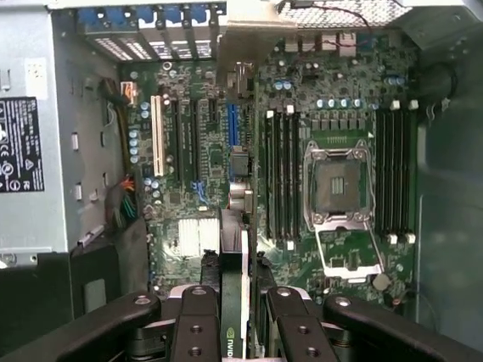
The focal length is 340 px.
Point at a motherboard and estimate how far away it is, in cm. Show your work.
Position in the image: (324, 129)
Opposite edges: (134, 168), (414, 168)
Apparent size = 414 − 134 = 280 px
Physical size ≈ 31.3 cm
Distance from the camera = focal length × physical size / apparent size = 340 × 31.3 / 280 = 38.0 cm
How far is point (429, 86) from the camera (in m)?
0.348
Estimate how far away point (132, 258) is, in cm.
29.9
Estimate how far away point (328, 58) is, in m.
0.362
